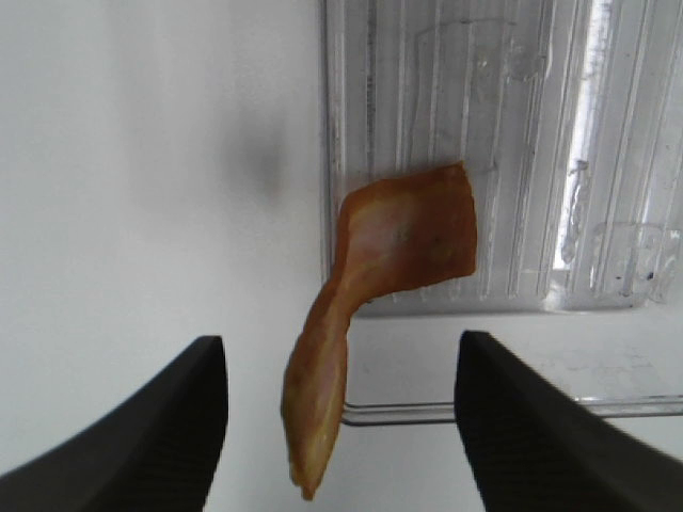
### how much left or right till im lined up with the bacon strip at pixel 395,245
21 millimeters right.

### With 39 millimeters more along my pointing direction, would I still be short of the bacon strip at pixel 395,245?
Yes.

### vertical gripper-frame offset to the bacon strip at pixel 395,245?
1 millimeter up.

